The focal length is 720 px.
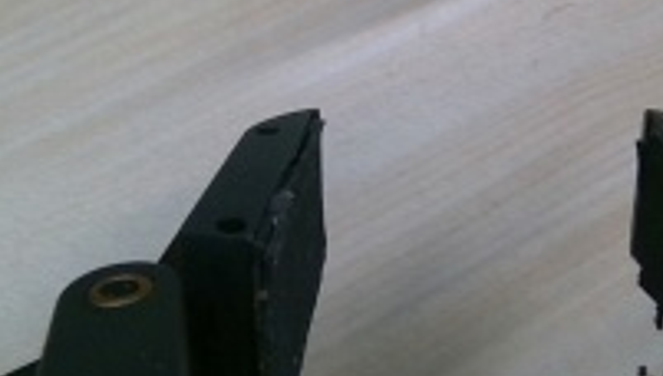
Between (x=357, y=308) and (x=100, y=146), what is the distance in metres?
0.059

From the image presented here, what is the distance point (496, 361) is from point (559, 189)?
37 millimetres

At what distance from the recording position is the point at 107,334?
65mm

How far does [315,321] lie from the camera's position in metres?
0.132

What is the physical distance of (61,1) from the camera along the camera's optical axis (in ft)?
0.518

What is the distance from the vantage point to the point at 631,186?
14.2cm

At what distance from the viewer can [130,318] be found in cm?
6.7

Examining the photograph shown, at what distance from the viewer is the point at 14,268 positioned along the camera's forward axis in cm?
13.6

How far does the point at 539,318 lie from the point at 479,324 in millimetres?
11

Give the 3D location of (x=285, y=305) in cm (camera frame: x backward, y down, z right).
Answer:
(-8.0, 1.3, -0.5)

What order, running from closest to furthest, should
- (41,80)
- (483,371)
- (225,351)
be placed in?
(225,351) → (483,371) → (41,80)

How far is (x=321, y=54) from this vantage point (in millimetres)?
154

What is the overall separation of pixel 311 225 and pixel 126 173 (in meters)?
0.063

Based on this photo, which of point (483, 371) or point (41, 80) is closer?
point (483, 371)

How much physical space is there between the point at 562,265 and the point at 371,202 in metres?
0.039

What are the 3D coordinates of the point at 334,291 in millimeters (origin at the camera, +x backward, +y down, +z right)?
(-134, 19, 1)

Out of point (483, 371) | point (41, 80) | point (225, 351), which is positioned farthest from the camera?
point (41, 80)

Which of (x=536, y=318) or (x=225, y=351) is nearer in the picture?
(x=225, y=351)

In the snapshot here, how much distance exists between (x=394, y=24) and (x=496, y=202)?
4.6cm

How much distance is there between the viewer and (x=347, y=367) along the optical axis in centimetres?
12.9

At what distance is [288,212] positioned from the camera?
81 millimetres

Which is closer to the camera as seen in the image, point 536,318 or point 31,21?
point 536,318

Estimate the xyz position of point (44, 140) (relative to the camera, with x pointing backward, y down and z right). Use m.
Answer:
(-0.145, -0.010, -0.055)
